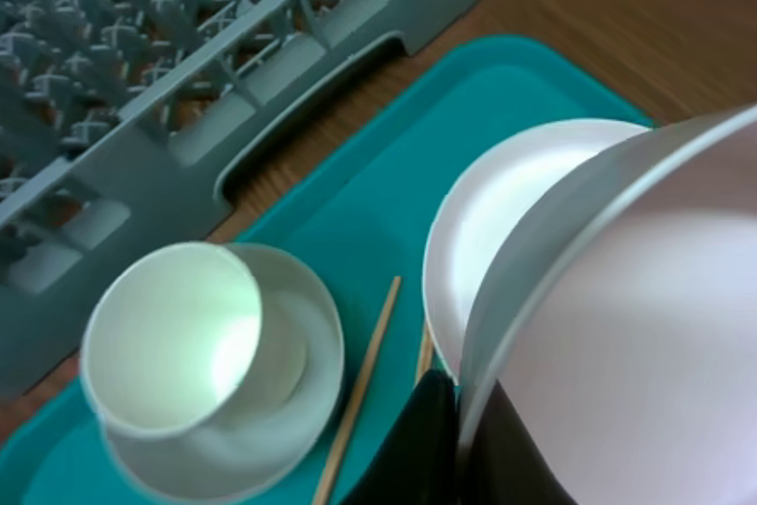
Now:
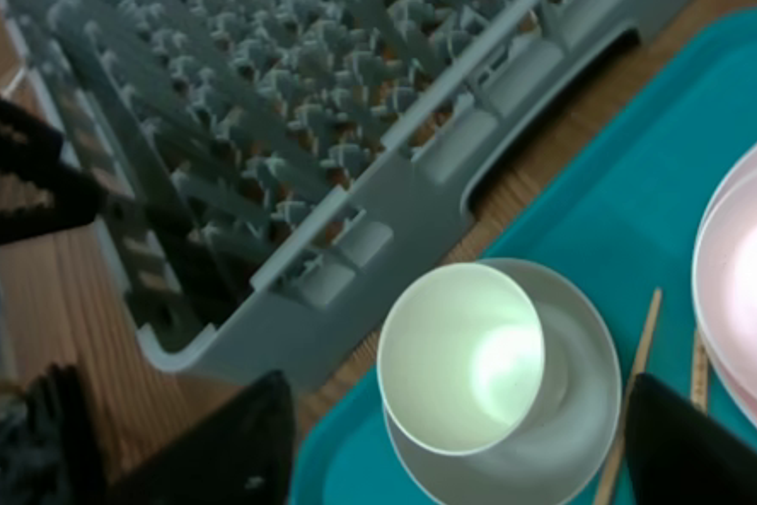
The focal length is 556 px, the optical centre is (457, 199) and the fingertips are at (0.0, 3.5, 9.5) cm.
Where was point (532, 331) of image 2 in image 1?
[255, 309]
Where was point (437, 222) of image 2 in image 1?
[186, 207]
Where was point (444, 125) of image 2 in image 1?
[206, 111]
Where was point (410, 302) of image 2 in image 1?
[128, 282]
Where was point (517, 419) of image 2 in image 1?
[230, 395]
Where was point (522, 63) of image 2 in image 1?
[284, 56]
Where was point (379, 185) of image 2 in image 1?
[112, 159]
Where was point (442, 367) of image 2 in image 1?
[164, 351]
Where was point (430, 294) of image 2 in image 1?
[152, 273]
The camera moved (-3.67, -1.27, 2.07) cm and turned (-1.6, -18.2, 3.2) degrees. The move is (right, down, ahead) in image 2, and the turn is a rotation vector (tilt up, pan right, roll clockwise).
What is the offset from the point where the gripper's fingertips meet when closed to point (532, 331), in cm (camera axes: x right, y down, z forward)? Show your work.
Same point in image 1: (255, 309)
Lens distortion: small
With the camera's turn undone = (255, 309) rotated by (1.6, 18.2, -3.2) degrees = (446, 293)
Parallax in x = 446 - 532 = -86 px
Pixels from centre = 446 - 457 = -11 px
Depth = (focal length · move right - pixels from centre · move ahead) / parallax = (556 · (-3.67) - (-11) · 2.07) / (-86) = (-2040.52 - (-22.77)) / (-86) = -2017.75 / (-86) = 23.5 cm
Right of the camera = (x - centre x) · depth / focal length = (532 - 457) · 23.5 / 556 = 3.2 cm
Down from the camera = (y - centre y) · depth / focal length = (331 - 199) · 23.5 / 556 = 5.6 cm
From the fingertips = (right, down, depth) - fingertips = (3.2, 5.6, 23.5) - (0.0, 3.5, 9.5) = (3.2, 2.1, 14.0) cm
Between the fingers? no
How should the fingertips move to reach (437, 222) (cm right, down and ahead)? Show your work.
Same point in image 1: (186, 207)
Lens distortion: small
With the camera's turn undone = (186, 207) rotated by (1.6, 18.2, -3.2) degrees = (381, 200)
Parallax in x = 381 - 437 = -56 px
Pixels from centre = 381 - 457 = -76 px
Depth = (focal length · move right - pixels from centre · move ahead) / parallax = (556 · (-3.67) - (-76) · 2.07) / (-56) = (-2040.52 - (-157.32)) / (-56) = -1883.2 / (-56) = 33.6 cm
Right of the camera = (x - centre x) · depth / focal length = (437 - 457) · 33.6 / 556 = -1.2 cm
Down from the camera = (y - centre y) · depth / focal length = (222 - 199) · 33.6 / 556 = 1.4 cm
From the fingertips = (right, down, depth) - fingertips = (-1.2, 1.4, 33.6) - (0.0, 3.5, 9.5) = (-1.2, -2.1, 24.1) cm
Between the fingers? no
